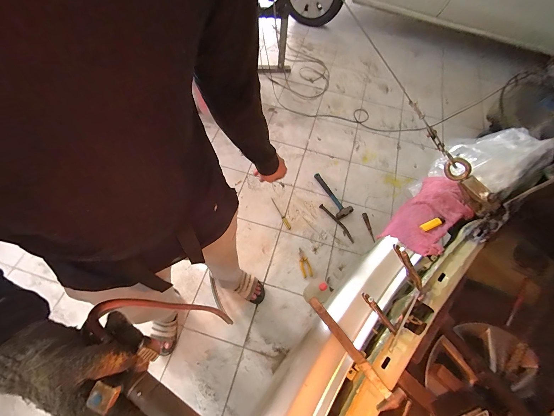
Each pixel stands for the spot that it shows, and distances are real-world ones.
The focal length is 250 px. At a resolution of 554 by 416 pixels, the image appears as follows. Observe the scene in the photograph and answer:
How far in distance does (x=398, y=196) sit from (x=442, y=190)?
0.744m

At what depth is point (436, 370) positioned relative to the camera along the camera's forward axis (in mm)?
753

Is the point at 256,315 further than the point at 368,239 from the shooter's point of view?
No

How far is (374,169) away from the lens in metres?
1.728

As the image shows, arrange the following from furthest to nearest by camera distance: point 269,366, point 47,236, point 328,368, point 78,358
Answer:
point 269,366 → point 328,368 → point 47,236 → point 78,358

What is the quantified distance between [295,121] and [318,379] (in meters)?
1.531

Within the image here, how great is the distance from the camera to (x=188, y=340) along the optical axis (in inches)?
47.54

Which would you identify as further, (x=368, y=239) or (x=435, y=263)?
(x=368, y=239)

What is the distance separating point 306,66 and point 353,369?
2.300m

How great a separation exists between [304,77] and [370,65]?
1.991ft

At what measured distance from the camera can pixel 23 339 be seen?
0.261 meters

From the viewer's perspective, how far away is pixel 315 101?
2002mm

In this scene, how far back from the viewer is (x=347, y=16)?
2287mm

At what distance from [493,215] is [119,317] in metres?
0.996

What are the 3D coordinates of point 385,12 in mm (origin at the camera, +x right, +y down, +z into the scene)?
(906, -1630, 2122)

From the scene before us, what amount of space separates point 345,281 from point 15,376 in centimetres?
128.5

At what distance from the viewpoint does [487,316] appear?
1.009m

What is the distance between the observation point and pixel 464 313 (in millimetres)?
1076

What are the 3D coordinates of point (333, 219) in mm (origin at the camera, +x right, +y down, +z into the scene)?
(340, 67, 1529)

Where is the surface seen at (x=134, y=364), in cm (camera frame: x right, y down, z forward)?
(-15.1, 16.7, 27.1)

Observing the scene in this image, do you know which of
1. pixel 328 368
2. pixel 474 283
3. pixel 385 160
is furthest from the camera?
pixel 385 160

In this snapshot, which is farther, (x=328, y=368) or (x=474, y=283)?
(x=474, y=283)

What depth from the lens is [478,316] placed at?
3.392 feet
